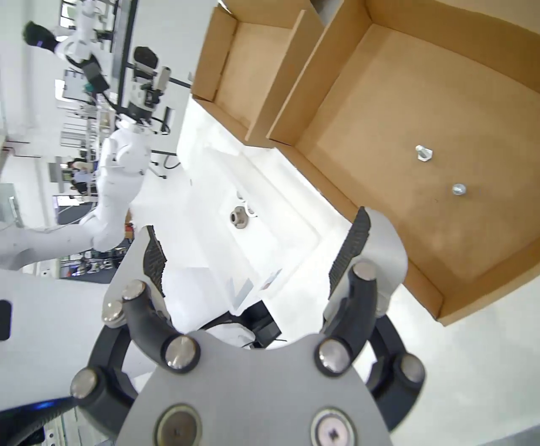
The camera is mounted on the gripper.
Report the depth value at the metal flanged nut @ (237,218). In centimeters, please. 47.8 centimeters.
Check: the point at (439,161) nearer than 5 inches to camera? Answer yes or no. No.
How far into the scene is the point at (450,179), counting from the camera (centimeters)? 20.6 centimeters.
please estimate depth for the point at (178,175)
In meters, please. 2.470 meters.
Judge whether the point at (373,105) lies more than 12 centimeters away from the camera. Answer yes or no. Yes.
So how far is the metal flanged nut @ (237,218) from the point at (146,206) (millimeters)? 3494 millimeters.
